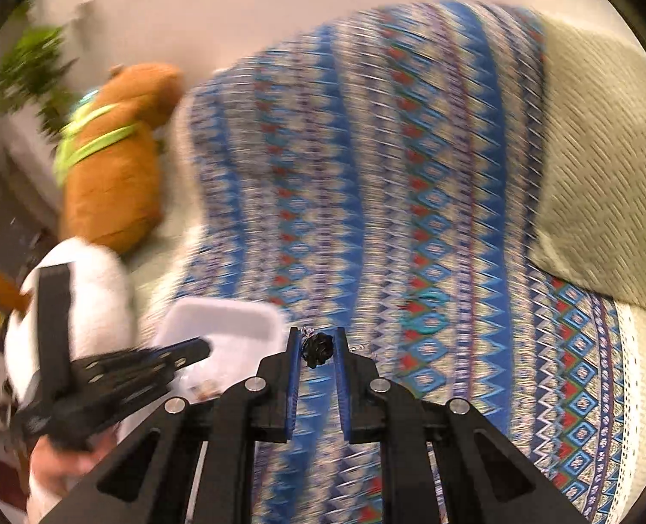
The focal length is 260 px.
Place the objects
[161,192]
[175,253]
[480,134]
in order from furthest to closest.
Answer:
[161,192] → [175,253] → [480,134]

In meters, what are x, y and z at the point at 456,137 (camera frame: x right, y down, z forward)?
(0.165, -0.154, 0.269)

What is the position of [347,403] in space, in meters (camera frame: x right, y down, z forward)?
(0.008, 0.045, 0.075)

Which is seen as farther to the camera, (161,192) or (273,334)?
(161,192)

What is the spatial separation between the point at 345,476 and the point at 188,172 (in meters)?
0.556

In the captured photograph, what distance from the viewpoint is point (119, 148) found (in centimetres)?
33.0

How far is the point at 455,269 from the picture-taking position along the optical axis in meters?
0.327

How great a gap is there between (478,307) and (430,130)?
0.740 feet

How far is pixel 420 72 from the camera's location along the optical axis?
240 mm

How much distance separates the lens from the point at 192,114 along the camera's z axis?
0.388 m

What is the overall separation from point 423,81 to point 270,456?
487 mm

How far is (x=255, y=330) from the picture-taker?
32.5 centimetres

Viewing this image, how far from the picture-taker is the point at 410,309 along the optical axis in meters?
0.319

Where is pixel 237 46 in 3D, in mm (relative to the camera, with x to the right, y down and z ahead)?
(-171, -450, 390)

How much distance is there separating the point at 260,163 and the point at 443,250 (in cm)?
30.4

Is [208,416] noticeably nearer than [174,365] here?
Yes

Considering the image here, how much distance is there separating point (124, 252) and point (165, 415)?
479mm

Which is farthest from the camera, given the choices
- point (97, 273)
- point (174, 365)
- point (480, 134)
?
point (97, 273)

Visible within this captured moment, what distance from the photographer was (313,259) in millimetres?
407

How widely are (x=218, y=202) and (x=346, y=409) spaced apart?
1.483 feet

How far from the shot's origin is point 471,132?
0.257 m

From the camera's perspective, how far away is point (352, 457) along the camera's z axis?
0.739 ft

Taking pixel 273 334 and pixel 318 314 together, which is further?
pixel 318 314
